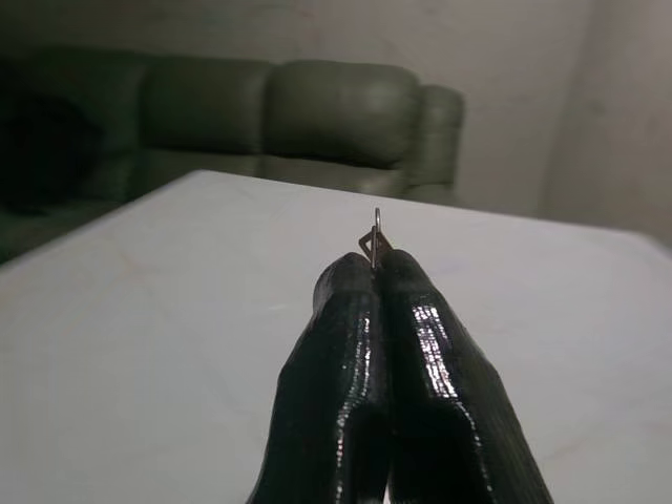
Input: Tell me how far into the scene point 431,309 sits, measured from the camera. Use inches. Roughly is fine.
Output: 3
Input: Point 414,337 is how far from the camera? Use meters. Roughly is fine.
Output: 0.07
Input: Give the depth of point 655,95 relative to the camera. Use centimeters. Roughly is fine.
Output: 88
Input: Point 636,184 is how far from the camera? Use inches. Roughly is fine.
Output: 36
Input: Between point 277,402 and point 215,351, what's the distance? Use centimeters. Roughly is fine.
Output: 27
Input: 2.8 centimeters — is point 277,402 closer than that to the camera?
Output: no
